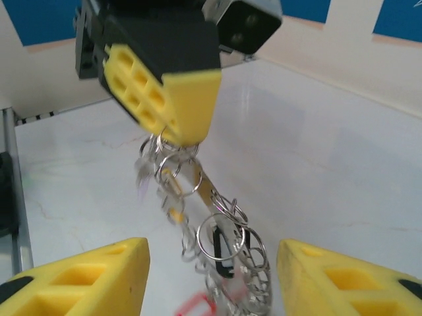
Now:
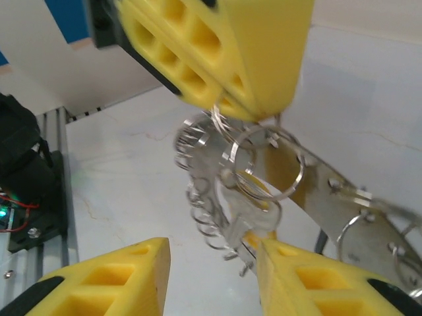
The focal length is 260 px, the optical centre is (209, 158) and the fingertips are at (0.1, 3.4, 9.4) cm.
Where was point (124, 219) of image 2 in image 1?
[79, 219]
